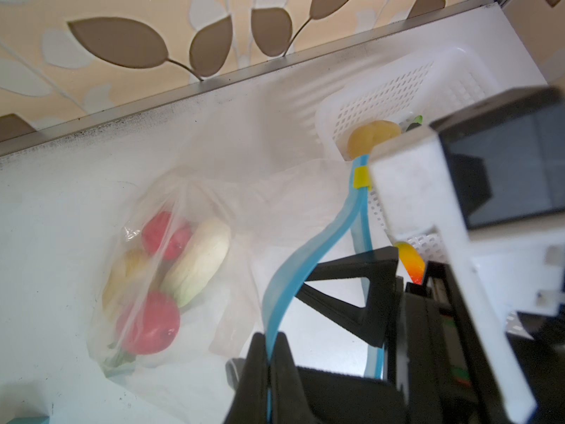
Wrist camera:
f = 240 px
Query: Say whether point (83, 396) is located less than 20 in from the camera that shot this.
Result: Yes.
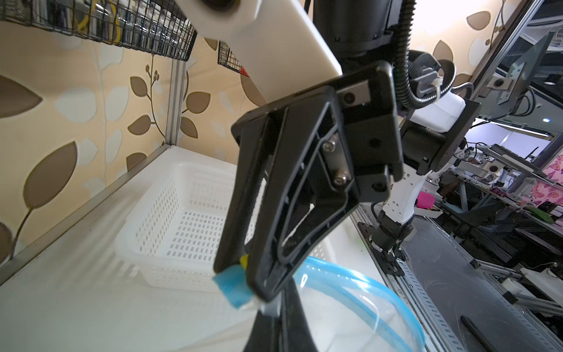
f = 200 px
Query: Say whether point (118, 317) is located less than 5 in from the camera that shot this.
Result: No.
